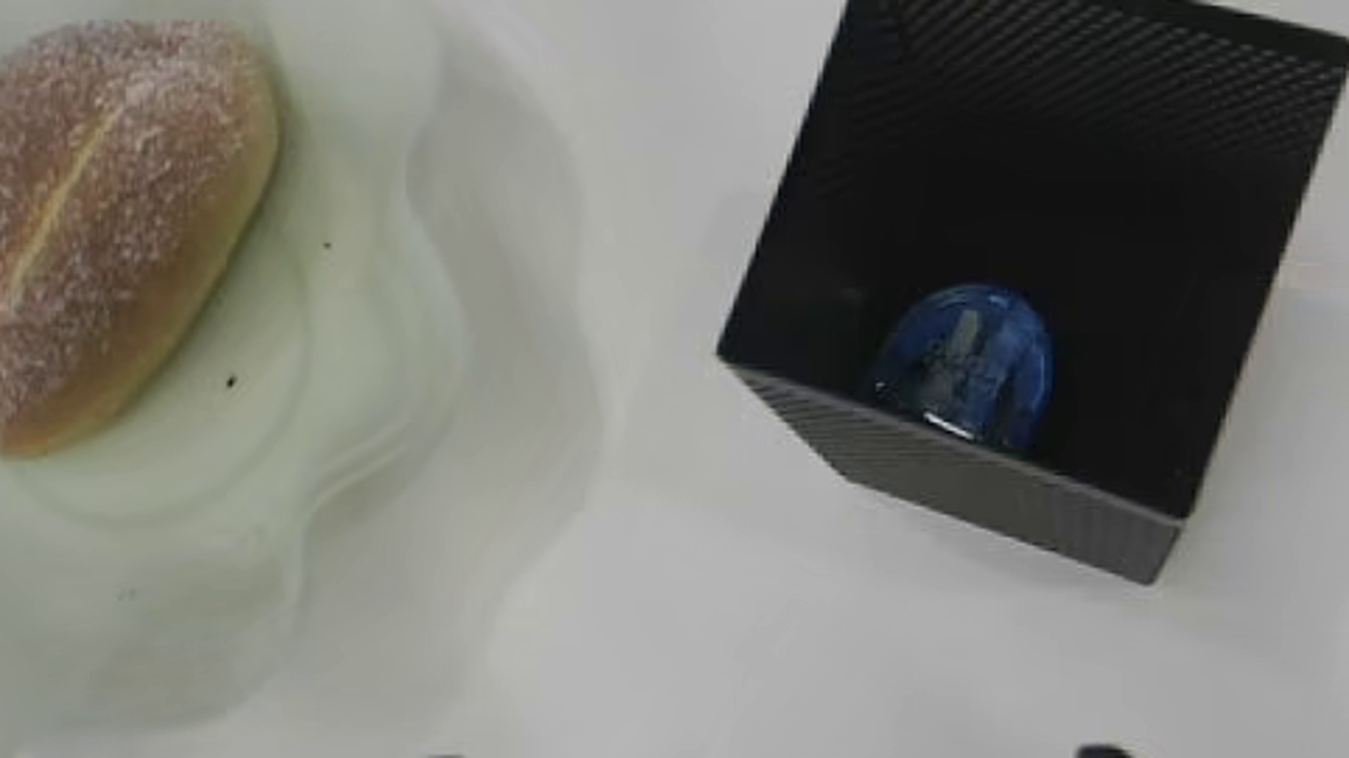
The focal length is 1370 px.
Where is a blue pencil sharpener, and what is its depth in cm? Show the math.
Pixel: (966, 362)
Endpoints: (893, 328), (1052, 391)
Span in pixels = √((1052 - 893)² + (391 - 328)²) = 171 px
Actual span ≈ 3.4 cm
Distance from the camera = focal length × actual span / span in pixels = 1370 × 3.4 / 171 = 27.2 cm
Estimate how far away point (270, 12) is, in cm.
31.2
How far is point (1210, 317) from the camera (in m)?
0.276
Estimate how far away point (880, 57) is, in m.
0.214
